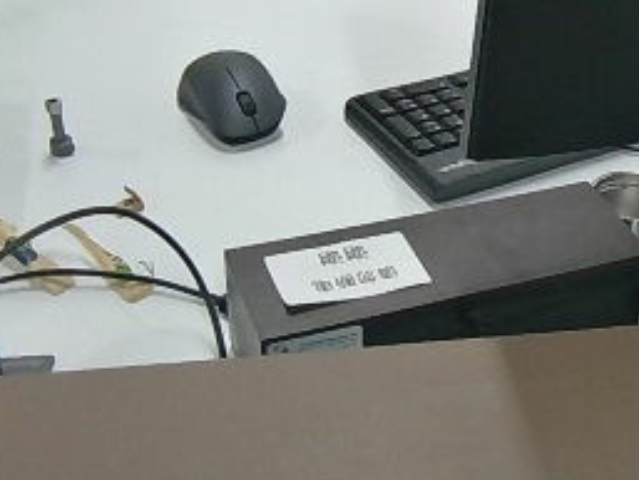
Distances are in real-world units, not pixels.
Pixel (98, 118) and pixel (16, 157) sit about 2.9 in from each other.
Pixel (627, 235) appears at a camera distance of 25.5 in.
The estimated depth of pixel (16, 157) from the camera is 33.4 in.
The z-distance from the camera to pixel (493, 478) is 18.0 in.
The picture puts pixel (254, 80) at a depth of 34.4 in.
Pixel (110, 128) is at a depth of 34.6 in.
